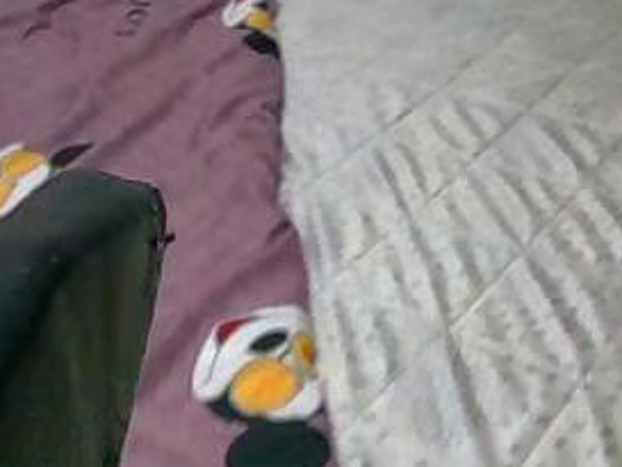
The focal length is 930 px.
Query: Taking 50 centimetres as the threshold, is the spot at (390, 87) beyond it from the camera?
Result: Yep.
